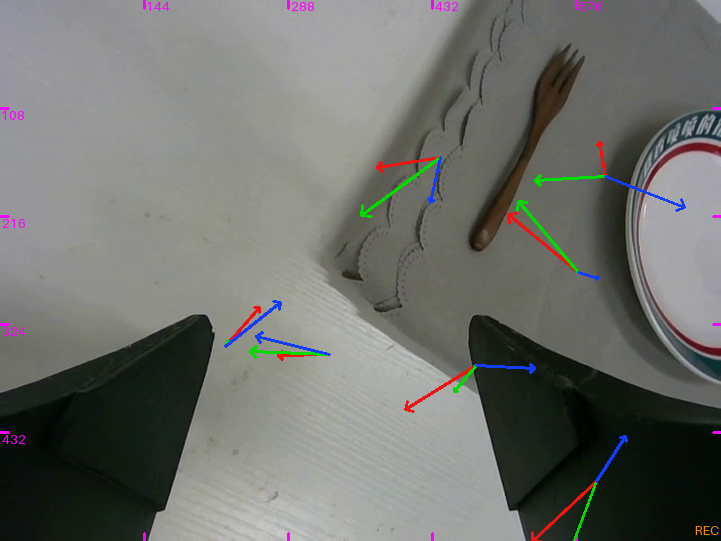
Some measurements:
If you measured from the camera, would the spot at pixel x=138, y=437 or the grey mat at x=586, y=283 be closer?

spot at pixel x=138, y=437

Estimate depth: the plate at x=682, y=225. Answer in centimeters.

32.3

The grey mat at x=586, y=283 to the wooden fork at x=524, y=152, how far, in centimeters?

9.7

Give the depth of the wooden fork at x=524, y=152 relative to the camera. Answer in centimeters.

28.2

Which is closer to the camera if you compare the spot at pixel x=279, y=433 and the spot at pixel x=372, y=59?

spot at pixel x=279, y=433

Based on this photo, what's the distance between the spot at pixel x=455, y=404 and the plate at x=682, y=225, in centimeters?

22.2

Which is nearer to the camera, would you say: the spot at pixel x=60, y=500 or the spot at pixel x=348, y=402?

spot at pixel x=60, y=500

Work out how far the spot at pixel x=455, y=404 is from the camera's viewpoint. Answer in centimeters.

26.3

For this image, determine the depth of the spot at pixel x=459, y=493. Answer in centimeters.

25.8

